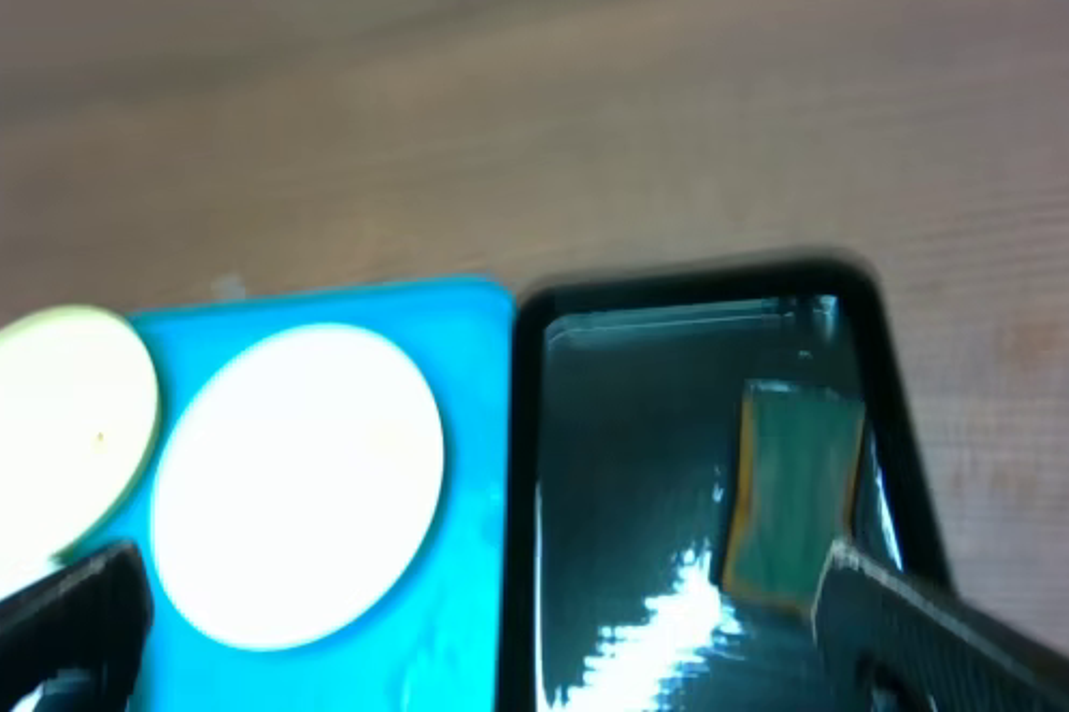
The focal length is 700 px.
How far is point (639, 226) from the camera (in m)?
0.434
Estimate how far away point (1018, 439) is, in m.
0.318
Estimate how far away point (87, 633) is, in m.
0.080
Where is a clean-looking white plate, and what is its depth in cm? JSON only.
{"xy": [302, 457], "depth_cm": 41.8}
